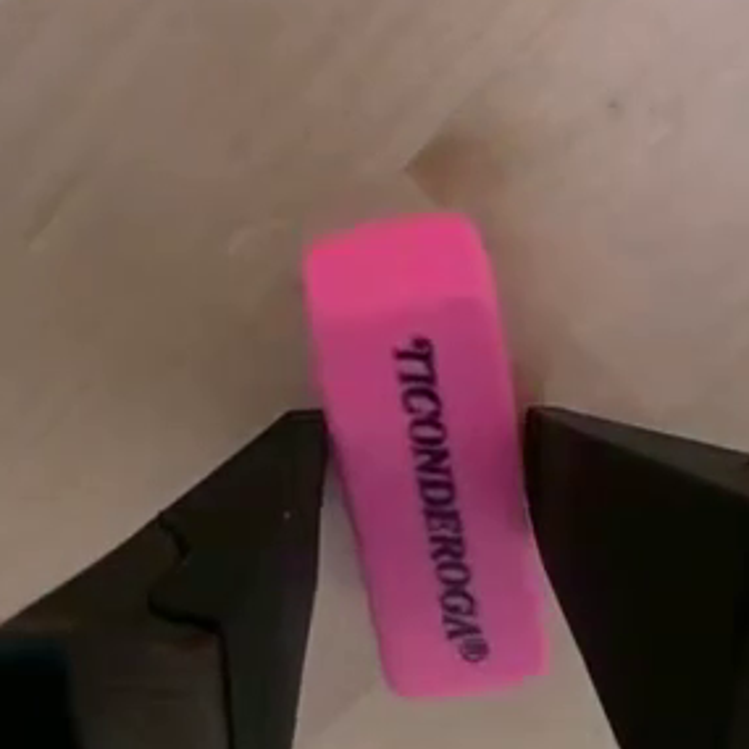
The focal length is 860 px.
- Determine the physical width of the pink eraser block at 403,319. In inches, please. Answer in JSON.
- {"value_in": 0.8}
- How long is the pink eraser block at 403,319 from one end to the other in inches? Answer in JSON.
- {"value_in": 2.3}
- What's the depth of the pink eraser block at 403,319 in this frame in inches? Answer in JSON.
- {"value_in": 3.7}
